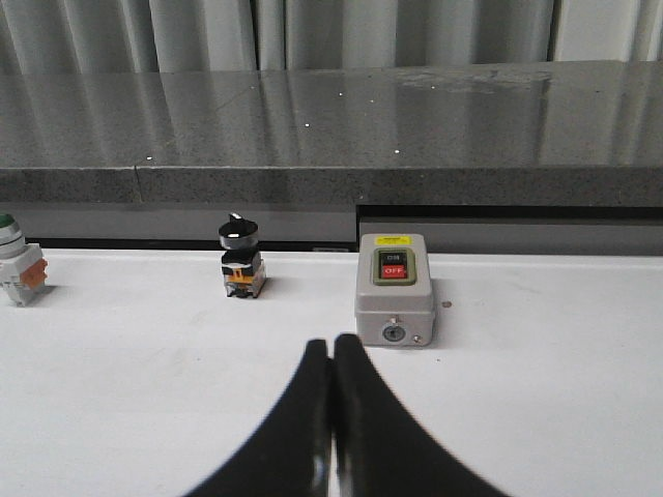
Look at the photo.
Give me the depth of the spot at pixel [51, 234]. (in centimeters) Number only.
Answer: 57.4
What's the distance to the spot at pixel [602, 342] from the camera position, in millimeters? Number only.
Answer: 390
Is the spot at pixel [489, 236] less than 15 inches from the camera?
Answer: No
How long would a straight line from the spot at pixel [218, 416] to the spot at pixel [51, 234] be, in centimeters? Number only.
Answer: 35.3
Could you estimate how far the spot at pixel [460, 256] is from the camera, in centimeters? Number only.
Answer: 51.7
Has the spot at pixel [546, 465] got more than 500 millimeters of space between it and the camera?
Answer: No
